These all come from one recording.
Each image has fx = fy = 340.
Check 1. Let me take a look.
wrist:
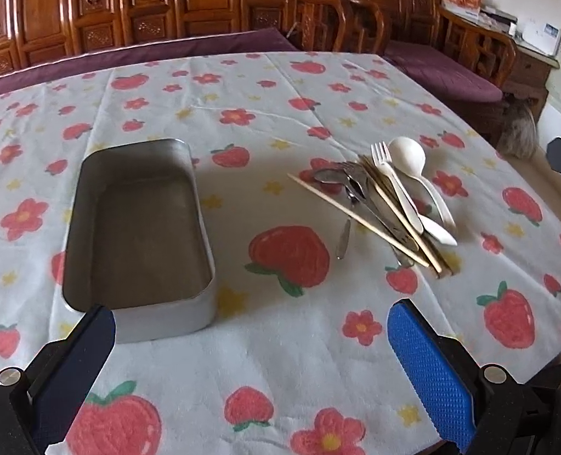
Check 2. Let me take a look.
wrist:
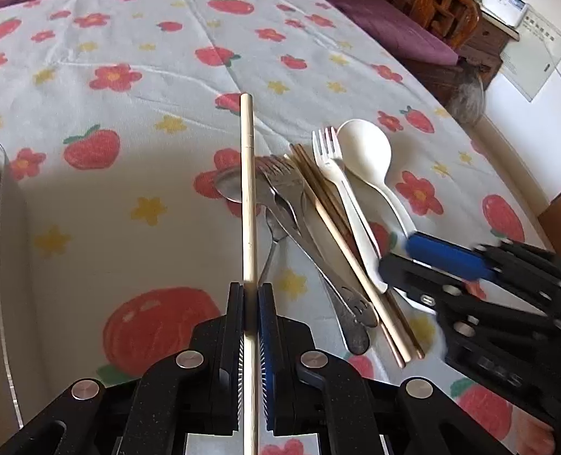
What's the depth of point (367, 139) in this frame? About 30.7 centimeters
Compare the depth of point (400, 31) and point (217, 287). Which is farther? Point (400, 31)
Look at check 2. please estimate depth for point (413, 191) About 31.6 centimeters
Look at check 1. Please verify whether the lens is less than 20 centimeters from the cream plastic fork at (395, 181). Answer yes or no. No
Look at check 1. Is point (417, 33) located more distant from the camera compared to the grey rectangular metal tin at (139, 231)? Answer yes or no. Yes
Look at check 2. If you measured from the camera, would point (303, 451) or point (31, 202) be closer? Point (303, 451)
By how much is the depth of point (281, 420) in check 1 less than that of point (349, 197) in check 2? 5.3 centimeters
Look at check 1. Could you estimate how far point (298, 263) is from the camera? About 32.0 centimeters
